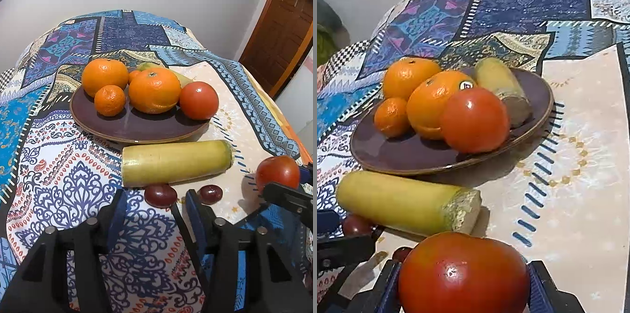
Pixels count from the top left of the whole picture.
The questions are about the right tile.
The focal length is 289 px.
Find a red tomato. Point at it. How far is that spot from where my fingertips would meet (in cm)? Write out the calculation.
Where the fingertips would meet: at (464, 277), depth ≈ 12.9 cm
Red tomato: at (464, 288), depth ≈ 9.2 cm
Ahead = object depth − fingertip depth = 9.2 − 12.9 = -3.7 cm
Right of the fingertips ≈ 0.0 cm
Down from the fingertips ≈ -0.7 cm
Distance = √(ahead² + right² + down²) = √((-3.7)² + 0.0² + (-0.7)²) = 3.8 cm
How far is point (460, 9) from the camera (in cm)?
44.9
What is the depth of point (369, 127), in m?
0.282
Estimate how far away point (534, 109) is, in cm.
22.9
